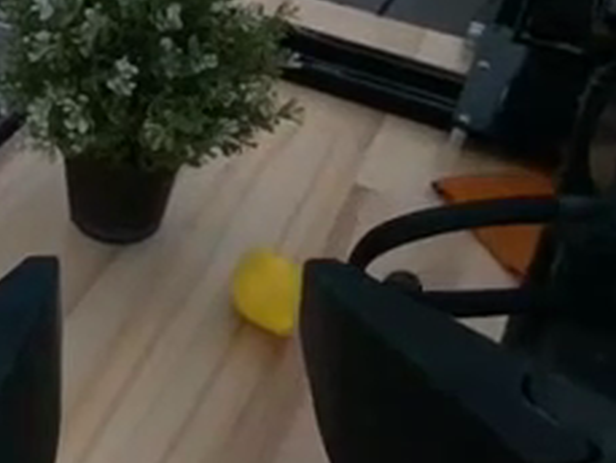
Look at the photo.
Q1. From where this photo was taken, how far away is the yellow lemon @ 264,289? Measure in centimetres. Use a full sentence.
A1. The range from the camera to the yellow lemon @ 264,289 is 54 cm.

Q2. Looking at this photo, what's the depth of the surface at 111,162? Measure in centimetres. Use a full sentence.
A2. The surface at 111,162 sits 50 cm from the camera.

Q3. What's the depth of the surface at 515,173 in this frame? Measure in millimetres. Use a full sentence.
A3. The camera sees the surface at 515,173 at a depth of 743 mm.

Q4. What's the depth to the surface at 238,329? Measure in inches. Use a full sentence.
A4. The estimated depth of the surface at 238,329 from the camera is 22 in.

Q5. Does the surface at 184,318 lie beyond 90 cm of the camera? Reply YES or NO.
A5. NO.

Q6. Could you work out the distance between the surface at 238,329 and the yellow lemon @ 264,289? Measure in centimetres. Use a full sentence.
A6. The estimated distance from the yellow lemon @ 264,289 to the surface at 238,329 is 3 cm.

